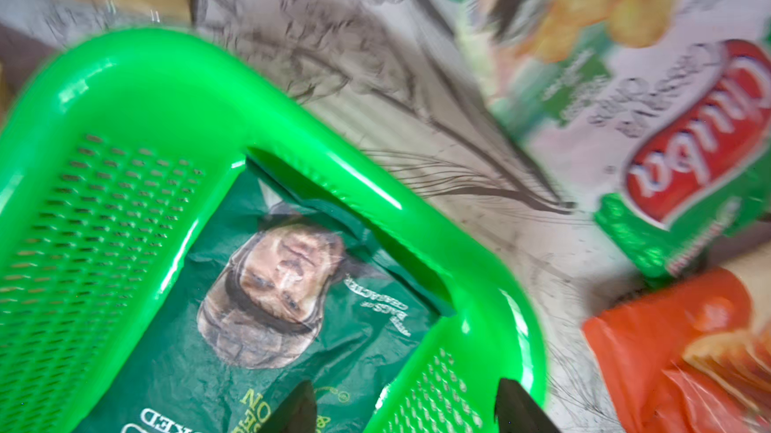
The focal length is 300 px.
### lateral delta fingertips to the green basket at pixel (98, 189)
(in millimetres) Roughly is fine.
Left: 166 mm.

### lateral delta fingertips to the orange-cream bag at pixel (703, 382)
(in millimetres) Roughly is fine.
Right: 217 mm.

### lateral delta fingertips to the green-white bag at pixel (679, 129)
(in millimetres) Roughly is fine.
Right: 180 mm.

